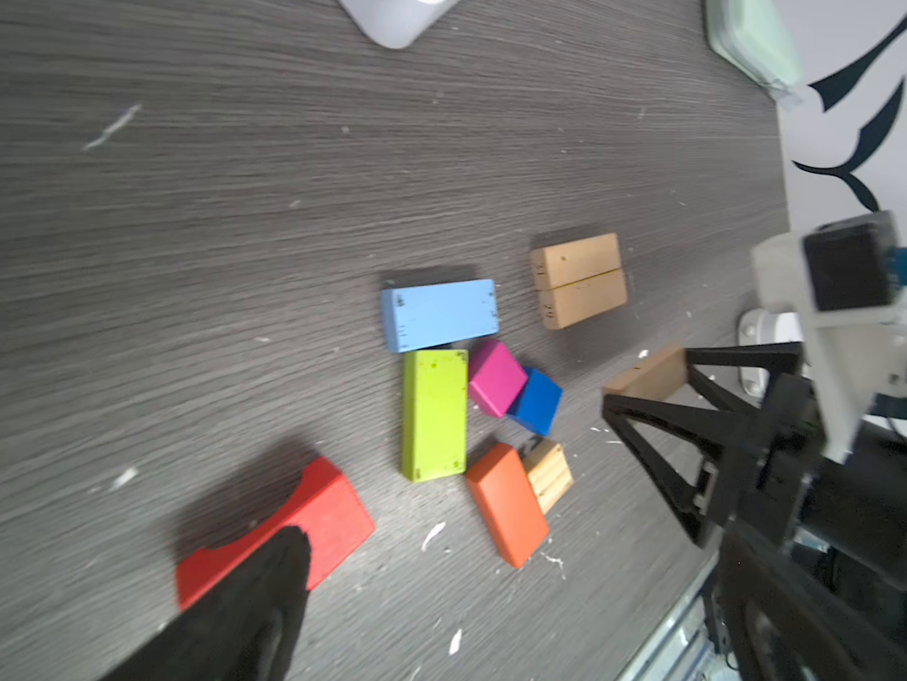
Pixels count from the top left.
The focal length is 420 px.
<question>In a Ken Burns effect going from the red block located at x=323, y=506 to the magenta block located at x=495, y=372, does the view drift right or left?</question>
<answer>right</answer>
<question>Turn the image upside down: which of the magenta block located at x=495, y=372 or the red block located at x=323, y=506 would now appear lower?</question>
<answer>the magenta block</answer>
<question>Counting everything to the gripper's left as seen by the camera, is the red block located at x=323, y=506 one of the things counted?</question>
<answer>yes</answer>
<question>Printing this photo line by line beginning at the top, would the red block located at x=323, y=506 start printing earlier than the magenta block located at x=495, y=372?</question>
<answer>no</answer>
